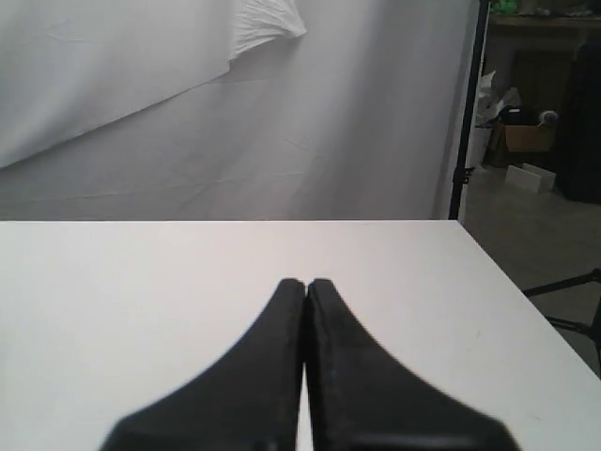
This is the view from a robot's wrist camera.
(1) What is the direct line distance between the black pole located at [467, 104] and the surface at [379, 54]?
Solution: 24.1 centimetres.
(2) Depth to the surface at [511, 173], please.
Solution: 313.6 centimetres.
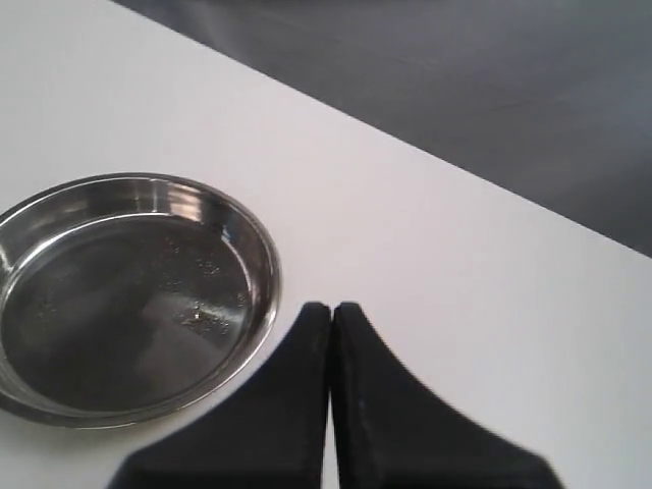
(3) What is the direct line distance between the surface at [565, 448] and the surface at [448, 60]?
Solution: 87.2 centimetres.
(4) Depth to the surface at [324, 16], please.
Solution: 114.3 centimetres.
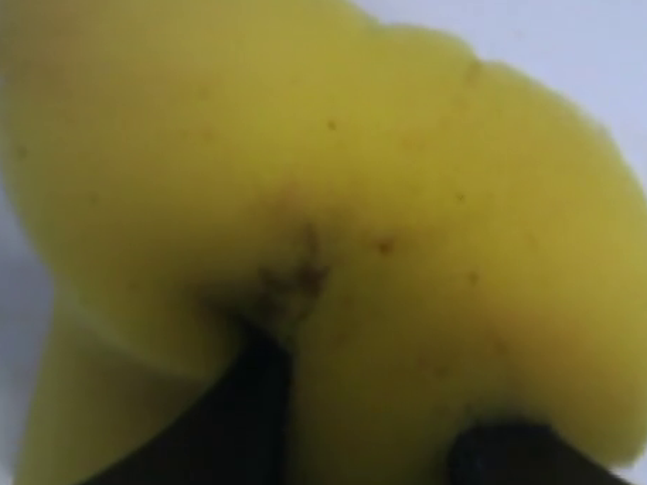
(5) What is the direct line distance between the surface at [173, 481] and the surface at [574, 79]?
Solution: 9.8 centimetres.
(6) Depth to the surface at [173, 481], please.
Solution: 7.0 centimetres.
